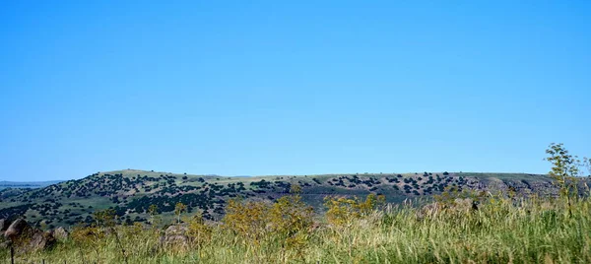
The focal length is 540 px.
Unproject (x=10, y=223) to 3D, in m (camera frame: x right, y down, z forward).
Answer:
(-11.44, 3.66, 21.70)

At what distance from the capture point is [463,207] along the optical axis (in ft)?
43.6

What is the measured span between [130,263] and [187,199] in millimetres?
61087

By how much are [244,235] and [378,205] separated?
3770 millimetres

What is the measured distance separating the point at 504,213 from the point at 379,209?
4.18 m

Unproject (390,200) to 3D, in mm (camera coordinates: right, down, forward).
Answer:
(13078, 9419, 74438)

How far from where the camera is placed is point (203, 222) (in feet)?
54.5

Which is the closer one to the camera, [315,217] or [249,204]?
[249,204]

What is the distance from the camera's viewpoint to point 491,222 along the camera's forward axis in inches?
437

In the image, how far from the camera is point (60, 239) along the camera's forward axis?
2003cm

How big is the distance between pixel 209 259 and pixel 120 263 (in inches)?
111

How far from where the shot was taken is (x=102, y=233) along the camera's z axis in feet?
57.2

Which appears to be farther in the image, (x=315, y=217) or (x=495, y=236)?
(x=315, y=217)

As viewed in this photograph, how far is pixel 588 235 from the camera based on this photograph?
7.89 meters

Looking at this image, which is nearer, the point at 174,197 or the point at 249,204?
the point at 249,204

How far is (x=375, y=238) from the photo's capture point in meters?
9.94

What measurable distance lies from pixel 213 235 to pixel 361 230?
5357 mm

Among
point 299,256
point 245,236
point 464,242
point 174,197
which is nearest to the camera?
point 464,242

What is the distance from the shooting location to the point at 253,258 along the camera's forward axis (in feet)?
34.4

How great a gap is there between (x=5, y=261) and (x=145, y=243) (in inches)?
156

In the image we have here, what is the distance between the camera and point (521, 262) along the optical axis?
7504 millimetres

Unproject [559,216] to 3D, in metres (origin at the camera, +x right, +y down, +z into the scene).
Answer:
(5.10, 1.62, 10.43)

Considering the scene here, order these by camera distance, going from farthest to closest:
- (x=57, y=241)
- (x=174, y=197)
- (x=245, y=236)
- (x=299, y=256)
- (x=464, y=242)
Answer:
(x=174, y=197)
(x=57, y=241)
(x=245, y=236)
(x=299, y=256)
(x=464, y=242)
